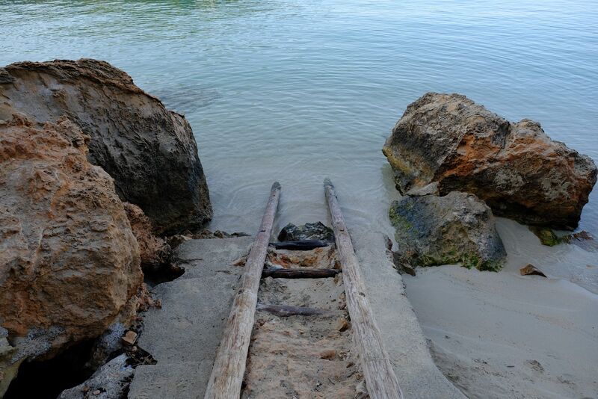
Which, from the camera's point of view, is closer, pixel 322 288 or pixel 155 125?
pixel 322 288

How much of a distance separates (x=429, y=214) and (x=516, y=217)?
4.77 feet

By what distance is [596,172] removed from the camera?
250 inches

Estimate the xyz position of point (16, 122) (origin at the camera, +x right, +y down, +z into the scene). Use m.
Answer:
(-2.37, -0.65, 3.68)

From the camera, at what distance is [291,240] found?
19.1 feet

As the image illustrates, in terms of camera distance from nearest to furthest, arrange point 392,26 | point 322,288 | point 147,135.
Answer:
point 322,288 < point 147,135 < point 392,26

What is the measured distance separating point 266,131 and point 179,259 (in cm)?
592

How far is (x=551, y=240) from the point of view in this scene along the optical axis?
613 cm

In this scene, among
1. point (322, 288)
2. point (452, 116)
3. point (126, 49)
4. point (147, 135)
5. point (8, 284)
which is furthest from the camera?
point (126, 49)

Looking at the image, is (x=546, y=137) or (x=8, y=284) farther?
(x=546, y=137)

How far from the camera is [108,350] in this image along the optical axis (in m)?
3.35

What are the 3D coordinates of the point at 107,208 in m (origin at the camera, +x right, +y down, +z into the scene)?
(-1.50, 0.07, 3.44)

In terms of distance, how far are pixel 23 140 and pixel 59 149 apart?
0.30 meters

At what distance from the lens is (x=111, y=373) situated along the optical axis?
317 cm

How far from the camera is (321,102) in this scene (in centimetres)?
1253

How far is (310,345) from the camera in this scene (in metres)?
3.57

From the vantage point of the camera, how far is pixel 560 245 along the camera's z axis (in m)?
6.12

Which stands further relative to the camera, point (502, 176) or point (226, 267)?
point (502, 176)

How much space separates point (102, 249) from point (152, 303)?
1.07 meters

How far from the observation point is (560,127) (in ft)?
36.5

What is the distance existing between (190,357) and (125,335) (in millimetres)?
545

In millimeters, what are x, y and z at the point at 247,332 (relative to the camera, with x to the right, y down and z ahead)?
(-412, 1067, 3531)

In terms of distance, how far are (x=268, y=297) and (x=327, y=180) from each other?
13.1 feet
